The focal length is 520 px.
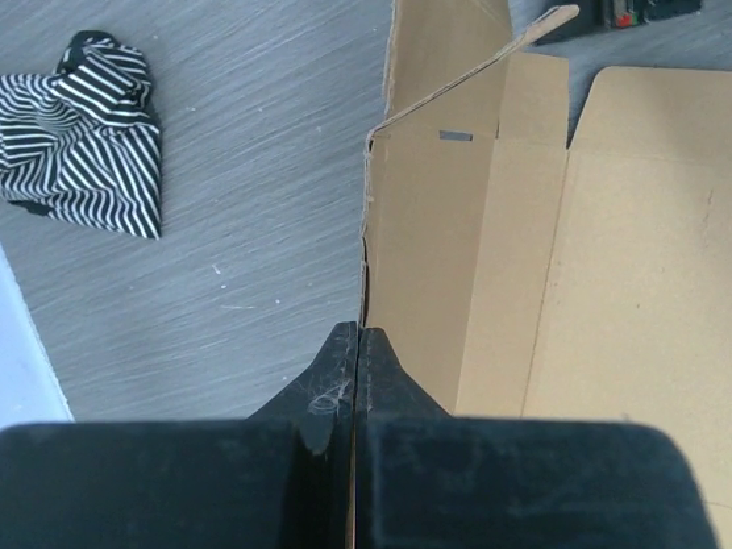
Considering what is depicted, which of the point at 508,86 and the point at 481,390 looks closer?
the point at 508,86

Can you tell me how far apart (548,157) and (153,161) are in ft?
1.098

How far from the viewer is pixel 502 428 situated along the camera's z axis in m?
0.035

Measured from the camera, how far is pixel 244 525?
3.2cm

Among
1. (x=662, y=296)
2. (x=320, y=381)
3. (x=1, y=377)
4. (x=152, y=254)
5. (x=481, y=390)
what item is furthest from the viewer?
(x=1, y=377)

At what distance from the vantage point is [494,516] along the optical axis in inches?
1.24

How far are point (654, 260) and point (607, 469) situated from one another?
38.1 cm

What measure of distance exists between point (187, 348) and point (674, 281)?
1.385 ft

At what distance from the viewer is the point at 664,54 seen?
0.351 m

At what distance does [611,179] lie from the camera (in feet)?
1.192

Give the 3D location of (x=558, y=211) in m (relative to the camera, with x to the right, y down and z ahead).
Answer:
(0.140, -0.046, 0.376)

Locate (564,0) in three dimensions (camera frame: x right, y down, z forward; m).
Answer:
(0.124, -0.171, 0.321)

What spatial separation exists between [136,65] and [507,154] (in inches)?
12.83

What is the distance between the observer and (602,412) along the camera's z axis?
395mm

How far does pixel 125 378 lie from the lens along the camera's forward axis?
53.4 cm

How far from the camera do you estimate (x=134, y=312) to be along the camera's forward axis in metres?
0.514

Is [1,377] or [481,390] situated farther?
[1,377]

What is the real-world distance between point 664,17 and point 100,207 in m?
0.463

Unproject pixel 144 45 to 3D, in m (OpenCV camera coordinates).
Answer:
(-0.199, -0.206, 0.456)

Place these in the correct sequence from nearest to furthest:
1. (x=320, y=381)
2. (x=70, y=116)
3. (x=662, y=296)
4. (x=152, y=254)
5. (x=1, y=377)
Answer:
(x=320, y=381) → (x=662, y=296) → (x=70, y=116) → (x=152, y=254) → (x=1, y=377)

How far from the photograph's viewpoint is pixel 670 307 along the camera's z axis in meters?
0.368

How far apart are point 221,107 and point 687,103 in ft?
1.174
